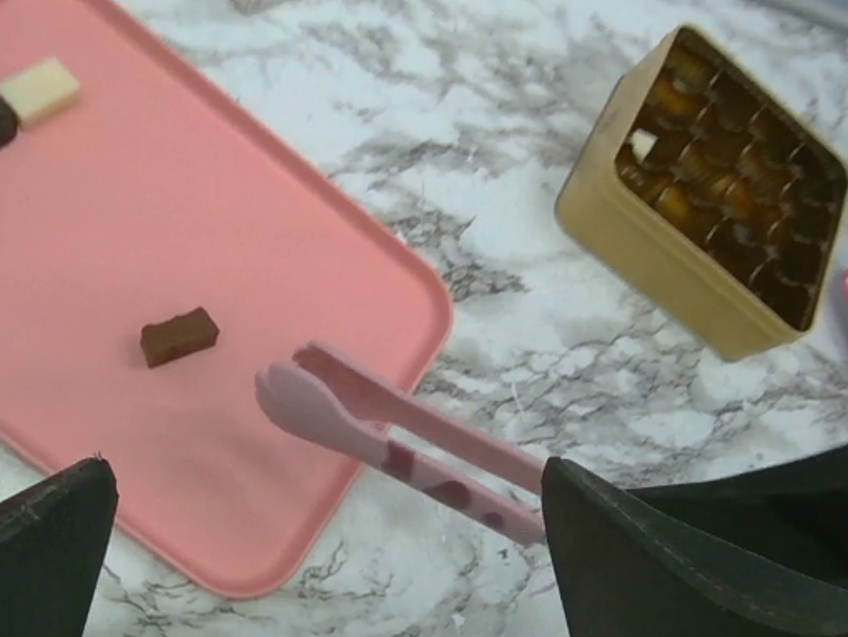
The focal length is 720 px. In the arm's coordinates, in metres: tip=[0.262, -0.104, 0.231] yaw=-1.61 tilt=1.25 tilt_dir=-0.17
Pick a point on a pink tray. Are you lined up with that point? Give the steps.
Pink tray: at (150, 212)
Going straight down, the gripper lands at: (176, 569)
Gap right in the picture: about -0.029 m
Gap up in the picture: about 0.182 m
Picture right, in the arm's axes = (cos(yaw), sin(yaw)) = (cos(-1.61), sin(-1.61)) = (-0.039, -0.999)
Picture up, in the arm's axes = (-sin(yaw), cos(yaw)) = (0.999, -0.039)
Move = gap right * picture right + gap up * picture up = -0.029 * (-0.039, -0.999) + 0.182 * (0.999, -0.039) = (0.183, 0.022) m
New position = tip + move = (0.262, -0.104) + (0.183, 0.022) = (0.445, -0.082) m
Distance to move = sqrt(0.183^2 + 0.022^2) = 0.184 m
Lined up (within 0.02 m)? 0.184 >= 0.02, so no
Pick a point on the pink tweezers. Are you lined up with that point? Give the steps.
Pink tweezers: at (326, 399)
Going straight down, the gripper lands at: (176, 569)
Gap right in the picture: about 0.033 m
Gap up in the picture: about 0.050 m
Picture right, in the arm's axes = (cos(yaw), sin(yaw)) = (cos(-1.61), sin(-1.61)) = (-0.039, -0.999)
Picture up, in the arm's axes = (-sin(yaw), cos(yaw)) = (0.999, -0.039)
Move = gap right * picture right + gap up * picture up = 0.033 * (-0.039, -0.999) + 0.050 * (0.999, -0.039) = (0.049, -0.035) m
New position = tip + move = (0.262, -0.104) + (0.049, -0.035) = (0.311, -0.139) m
Distance to move = sqrt(0.049^2 + (-0.035)^2) = 0.060 m
Lined up (within 0.02 m)? 0.060 >= 0.02, so no
